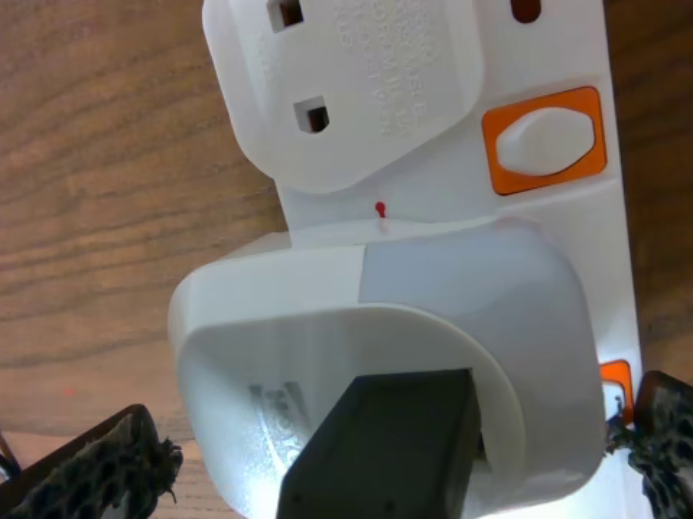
Measure the spot at (394, 156) to the spot at (341, 72), straight line. (in centimeters) Number only.

1.7

Measure the spot at (39, 144) to the spot at (244, 208), straight line. (in centimeters) Number only.

7.0

Measure the spot at (575, 75) to the spot at (438, 94), straight line. (in centimeters) Number only.

2.4

What's the depth of the spot at (394, 156) in this frame? (in centimeters) Number only.

8.5

Estimate how far from the lens the spot at (244, 208) is. (in centimeters) Number only.

13.2

Looking at this photo, is the spot at (575, 75) or the spot at (39, 144) farther from where the picture was taken?

spot at (39, 144)

